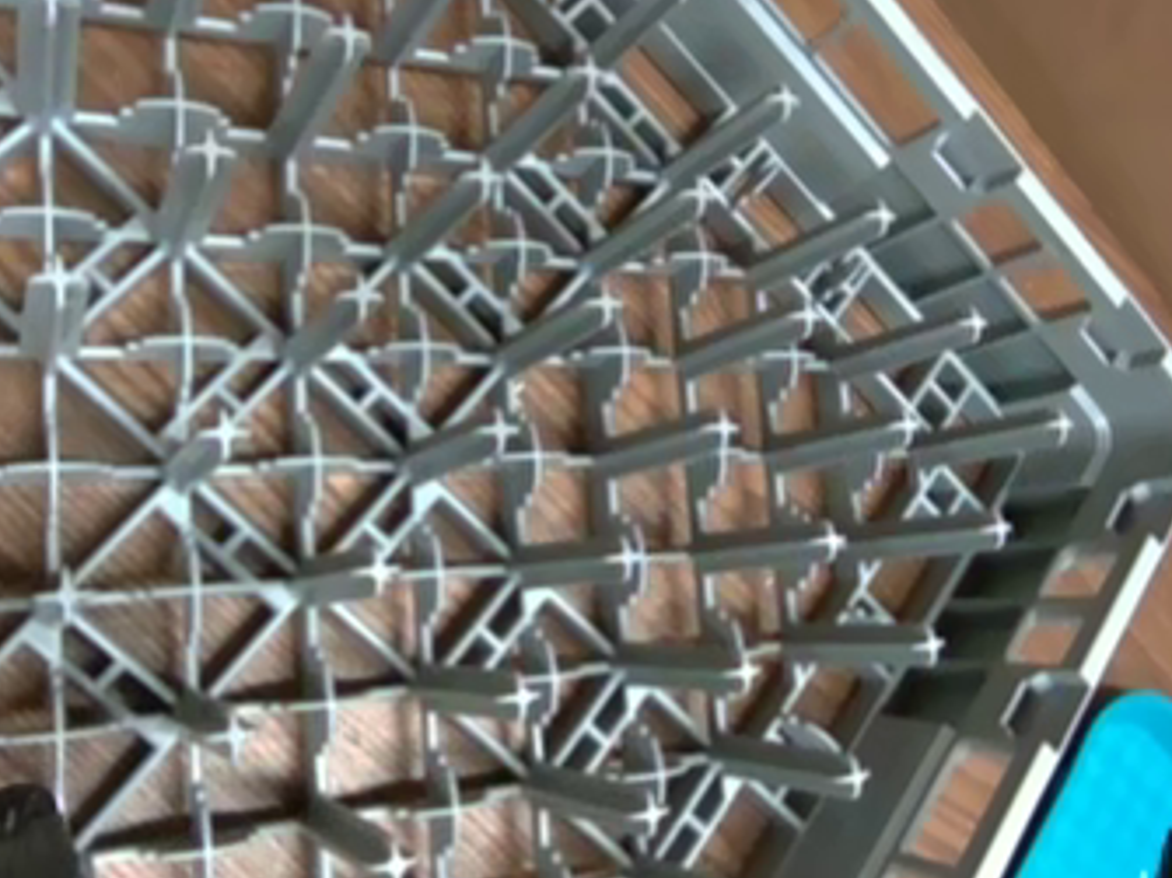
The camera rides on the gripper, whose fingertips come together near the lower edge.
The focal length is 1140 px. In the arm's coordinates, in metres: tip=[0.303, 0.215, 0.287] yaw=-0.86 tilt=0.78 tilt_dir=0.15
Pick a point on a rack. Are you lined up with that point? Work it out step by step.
Rack: pixel (372, 414)
Spot straight below the gripper: (170, 706)
Offset right in the image ≈ 0.057 m
Offset up in the image ≈ 0.095 m
Image right, in the arm's axes = (cos(yaw), sin(yaw)) = (cos(-0.86), sin(-0.86)) = (0.652, -0.758)
Image up, in the arm's axes = (-sin(yaw), cos(yaw)) = (0.758, 0.652)
Move = offset right × image right + offset up × image up = 0.057 × (0.652, -0.758) + 0.095 × (0.758, 0.652) = (0.109, 0.019) m
New position = tip + move = (0.303, 0.215) + (0.109, 0.019) = (0.412, 0.234) m
Length of the move = √(0.109² + 0.019²) = 0.111 m
Lined up (within 0.02 m)? 0.111 ≥ 0.02, so no
